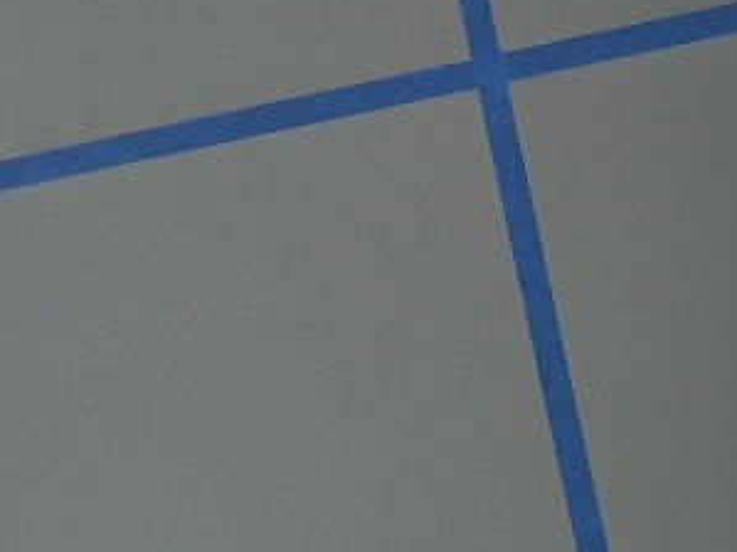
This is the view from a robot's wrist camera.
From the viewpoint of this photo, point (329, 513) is 387 millimeters away.
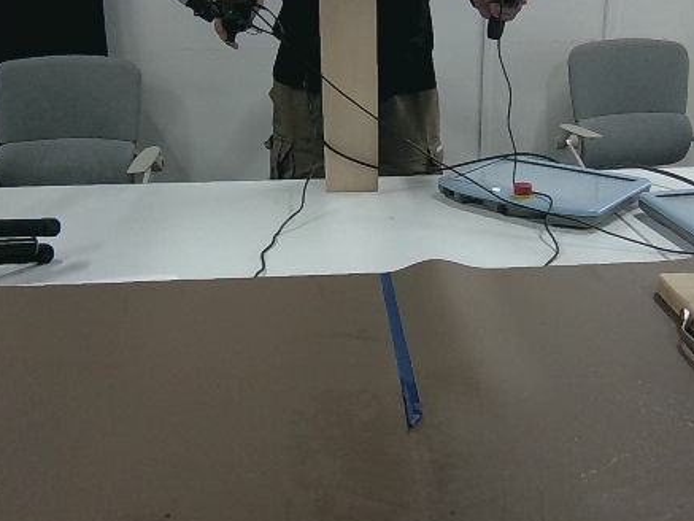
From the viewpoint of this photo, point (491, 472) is 436 millimeters away.
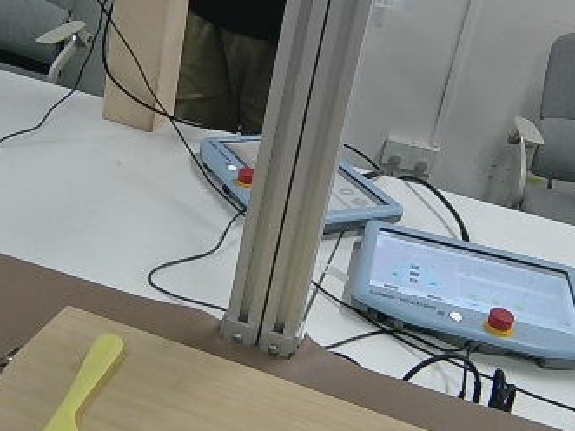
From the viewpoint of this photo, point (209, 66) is 1646 millimeters away.
